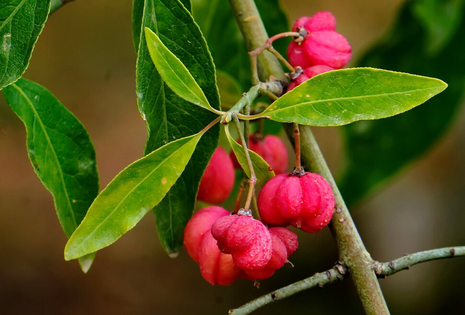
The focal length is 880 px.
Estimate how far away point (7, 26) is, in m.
0.162
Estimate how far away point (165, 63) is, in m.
0.151
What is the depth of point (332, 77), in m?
0.151
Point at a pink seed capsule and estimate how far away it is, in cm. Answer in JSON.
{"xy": [297, 202], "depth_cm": 15.3}
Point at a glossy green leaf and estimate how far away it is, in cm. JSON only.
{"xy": [57, 152], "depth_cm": 17.7}
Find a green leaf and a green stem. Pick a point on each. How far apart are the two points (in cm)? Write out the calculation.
Green leaf: pixel (353, 96), depth ≈ 15.0 cm
Green stem: pixel (346, 232), depth ≈ 15.7 cm
Offset across the image ≈ 2.4 cm
Depth offset = 15.7 − 15.0 = 0.7 cm
Total distance = √(offset across the image² + depth offset²) = √(2.4² + 0.7²) = 2.5 cm
